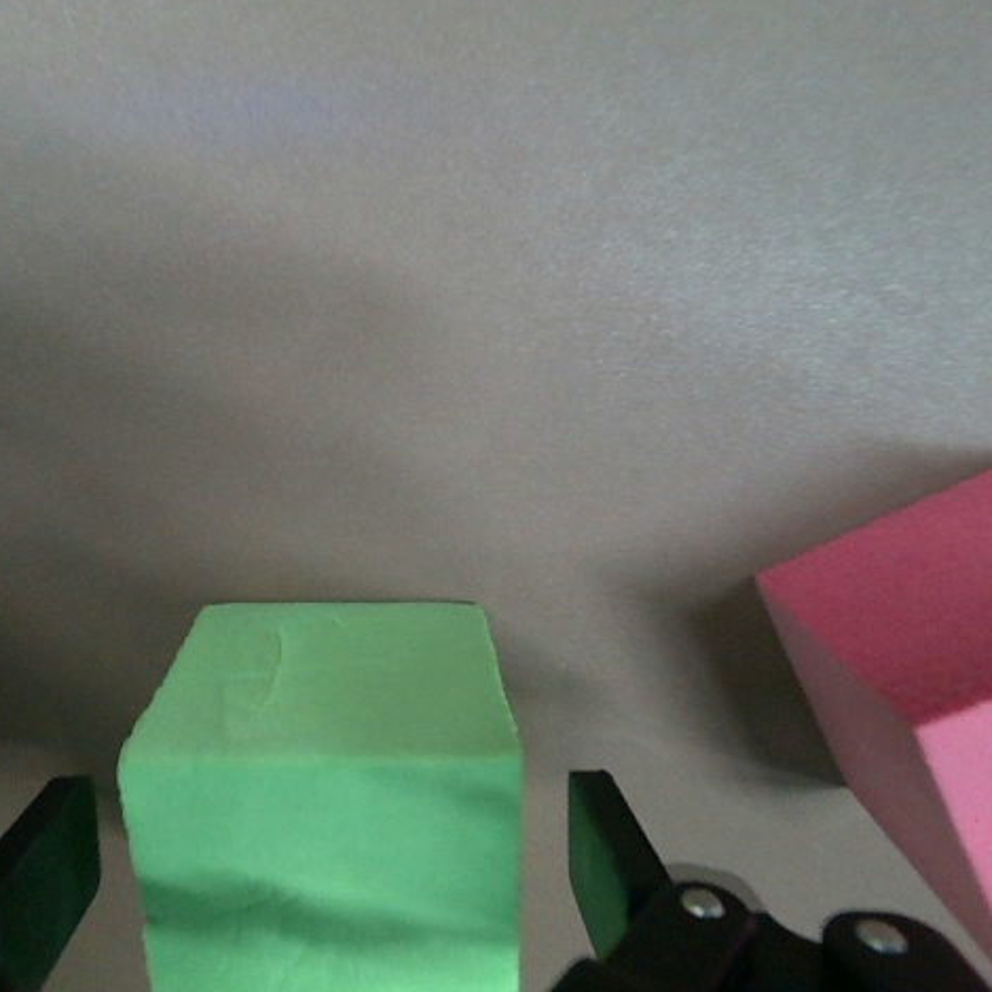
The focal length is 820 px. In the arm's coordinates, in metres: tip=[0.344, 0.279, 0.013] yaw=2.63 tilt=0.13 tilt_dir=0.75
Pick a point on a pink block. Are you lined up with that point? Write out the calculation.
Pink block: pixel (916, 622)
Spot straight below the gripper: (333, 785)
Gap right in the image ≈ 0.100 m
Gap up in the image ≈ 0.042 m
Image right, in the arm's axes = (cos(yaw), sin(yaw)) = (cos(2.63), sin(2.63)) = (-0.872, 0.490)
Image up, in the arm's axes = (-sin(yaw), cos(yaw)) = (-0.490, -0.872)
Move = gap right * image right + gap up * image up = 0.100 * (-0.872, 0.490) + 0.042 * (-0.490, -0.872) = (-0.108, 0.012) m
Target = tip + move = (0.344, 0.279) + (-0.108, 0.012) = (0.236, 0.291) m
Length of the move = sqrt((-0.108)^2 + 0.012^2) = 0.109 m
Lined up (within 0.02 m)? 0.109 >= 0.02, so no
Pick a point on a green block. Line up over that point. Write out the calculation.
Green block: pixel (324, 764)
Spot straight below the gripper: (333, 785)
Gap right in the image ≈ 0.003 m
Gap up in the image ≈ 0.031 m
Image right, in the arm's axes = (cos(yaw), sin(yaw)) = (cos(2.63), sin(2.63)) = (-0.872, 0.490)
Image up, in the arm's axes = (-sin(yaw), cos(yaw)) = (-0.490, -0.872)
Move = gap right * image right + gap up * image up = 0.003 * (-0.872, 0.490) + 0.031 * (-0.490, -0.872) = (-0.018, -0.026) m
Target = tip + move = (0.344, 0.279) + (-0.018, -0.026) = (0.326, 0.253) m
Length of the move = sqrt((-0.018)^2 + (-0.026)^2) = 0.032 m
Lined up to begin with (within 0.02 m)? 0.032 >= 0.02, so no
